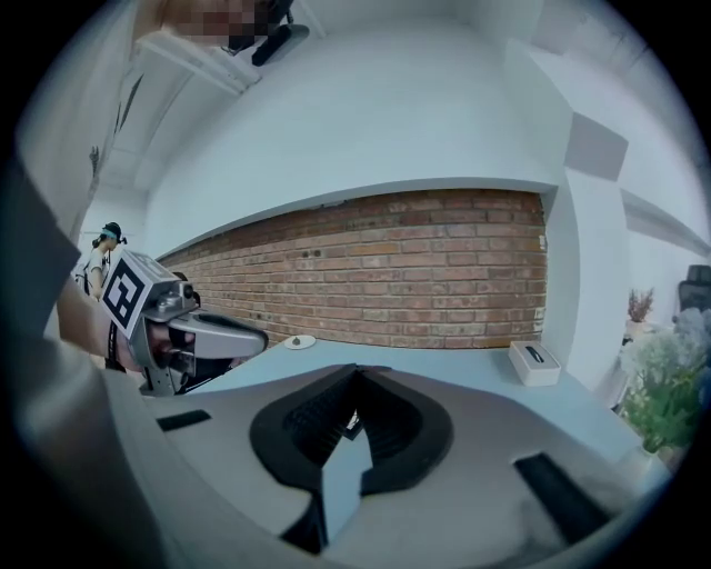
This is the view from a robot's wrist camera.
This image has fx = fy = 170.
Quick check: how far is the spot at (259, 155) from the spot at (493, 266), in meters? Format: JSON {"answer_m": 1.267}
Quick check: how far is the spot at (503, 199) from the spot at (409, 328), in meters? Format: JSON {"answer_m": 0.692}
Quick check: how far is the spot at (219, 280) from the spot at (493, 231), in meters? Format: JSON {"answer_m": 1.715}
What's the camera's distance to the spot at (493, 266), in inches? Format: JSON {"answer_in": 22.2}
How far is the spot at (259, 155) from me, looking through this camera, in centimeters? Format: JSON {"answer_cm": 70.2}
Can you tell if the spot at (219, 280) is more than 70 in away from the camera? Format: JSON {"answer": false}
